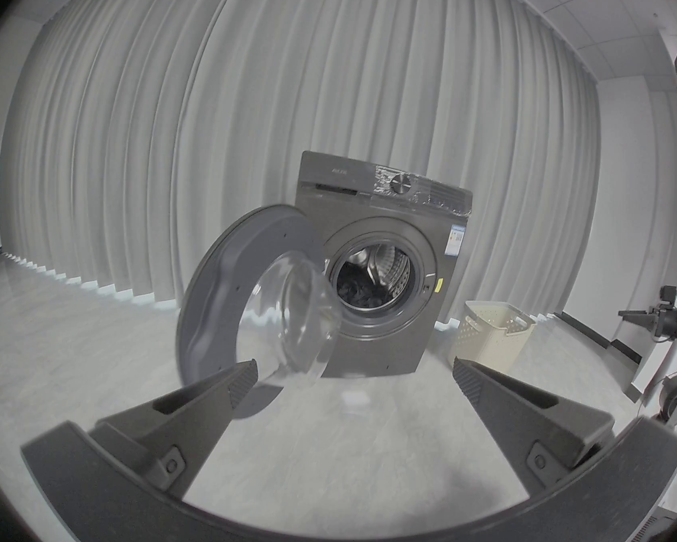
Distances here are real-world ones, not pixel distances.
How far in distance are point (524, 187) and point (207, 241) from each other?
1.982m

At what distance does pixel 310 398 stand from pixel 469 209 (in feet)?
2.995

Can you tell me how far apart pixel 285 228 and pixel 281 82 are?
2.837 feet

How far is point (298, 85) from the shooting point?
794 mm

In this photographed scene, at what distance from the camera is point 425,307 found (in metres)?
0.760

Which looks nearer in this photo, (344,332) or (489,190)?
(344,332)

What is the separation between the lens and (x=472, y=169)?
992 mm

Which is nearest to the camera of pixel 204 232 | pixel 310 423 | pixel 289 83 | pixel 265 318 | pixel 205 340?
pixel 205 340

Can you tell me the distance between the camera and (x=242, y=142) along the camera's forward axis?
80.6 cm

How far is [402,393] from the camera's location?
2.635ft

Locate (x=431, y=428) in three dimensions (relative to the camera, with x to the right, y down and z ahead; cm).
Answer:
(34.2, 60.6, 63.8)

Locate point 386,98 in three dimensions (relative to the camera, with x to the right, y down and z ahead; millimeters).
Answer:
(241, -890, 856)

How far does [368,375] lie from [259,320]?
2.360 feet

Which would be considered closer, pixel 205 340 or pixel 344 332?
pixel 205 340

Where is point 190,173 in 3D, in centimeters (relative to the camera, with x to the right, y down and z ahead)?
(-72.1, -45.8, 82.2)

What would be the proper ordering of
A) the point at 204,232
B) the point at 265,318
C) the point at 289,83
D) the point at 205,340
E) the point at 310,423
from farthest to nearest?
the point at 204,232, the point at 289,83, the point at 310,423, the point at 265,318, the point at 205,340

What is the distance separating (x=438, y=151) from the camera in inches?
36.01

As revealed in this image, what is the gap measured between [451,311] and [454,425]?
819 millimetres

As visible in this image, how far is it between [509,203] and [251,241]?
1518 mm

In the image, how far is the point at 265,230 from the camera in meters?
0.302

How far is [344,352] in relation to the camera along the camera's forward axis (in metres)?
0.789

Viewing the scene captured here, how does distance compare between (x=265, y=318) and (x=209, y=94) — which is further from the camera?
(x=209, y=94)

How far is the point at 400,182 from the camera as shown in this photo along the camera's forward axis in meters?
0.570
